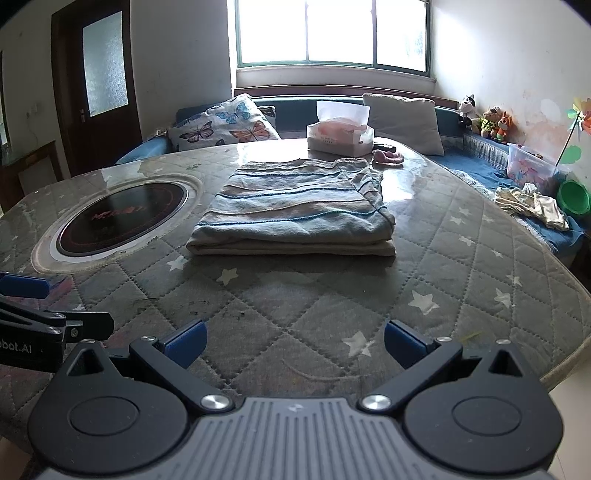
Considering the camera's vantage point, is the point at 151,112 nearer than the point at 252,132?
No

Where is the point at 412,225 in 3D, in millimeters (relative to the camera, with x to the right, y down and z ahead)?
(136, -36, 300)

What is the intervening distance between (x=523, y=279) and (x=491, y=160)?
193.5 cm

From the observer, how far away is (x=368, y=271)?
0.24 metres

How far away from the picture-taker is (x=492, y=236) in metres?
0.28

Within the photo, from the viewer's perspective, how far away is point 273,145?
612 millimetres

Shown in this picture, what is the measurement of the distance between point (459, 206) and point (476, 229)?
63mm

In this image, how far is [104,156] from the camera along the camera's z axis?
1972 millimetres

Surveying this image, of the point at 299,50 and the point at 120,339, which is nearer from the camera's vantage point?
the point at 120,339

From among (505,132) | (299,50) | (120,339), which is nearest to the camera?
(120,339)

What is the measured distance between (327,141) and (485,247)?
38.1cm

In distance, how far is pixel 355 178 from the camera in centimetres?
33.2

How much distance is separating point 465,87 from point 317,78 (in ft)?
4.65

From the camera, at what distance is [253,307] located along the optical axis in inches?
8.11

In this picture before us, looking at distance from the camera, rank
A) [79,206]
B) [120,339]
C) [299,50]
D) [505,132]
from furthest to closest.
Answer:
[299,50]
[505,132]
[79,206]
[120,339]

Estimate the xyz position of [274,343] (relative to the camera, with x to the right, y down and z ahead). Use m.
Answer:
(-0.014, 0.060, 0.179)

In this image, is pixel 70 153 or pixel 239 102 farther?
pixel 70 153

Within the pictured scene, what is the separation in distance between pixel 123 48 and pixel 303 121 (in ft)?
5.28

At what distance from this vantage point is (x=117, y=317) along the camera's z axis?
0.635ft

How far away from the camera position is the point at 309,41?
2.10m

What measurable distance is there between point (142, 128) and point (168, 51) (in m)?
0.66

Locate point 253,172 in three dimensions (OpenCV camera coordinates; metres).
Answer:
(-0.061, -0.121, 0.387)

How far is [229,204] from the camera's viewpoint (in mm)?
314
